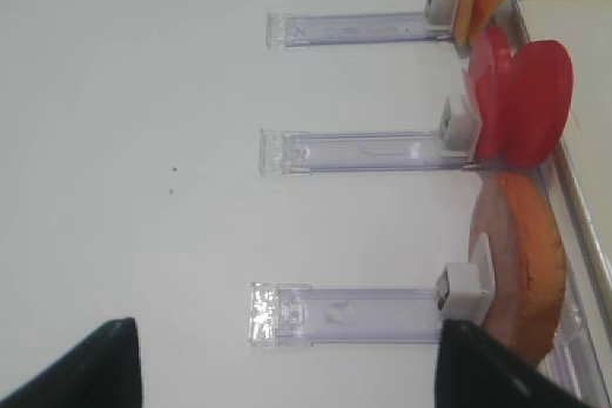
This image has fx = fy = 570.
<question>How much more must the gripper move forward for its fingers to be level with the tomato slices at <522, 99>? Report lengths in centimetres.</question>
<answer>~24.0 cm</answer>
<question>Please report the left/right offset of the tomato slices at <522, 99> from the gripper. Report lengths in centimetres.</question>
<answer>Right 14.3 cm</answer>
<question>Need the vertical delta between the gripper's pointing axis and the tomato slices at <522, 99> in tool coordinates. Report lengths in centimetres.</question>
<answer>Up 0.4 cm</answer>
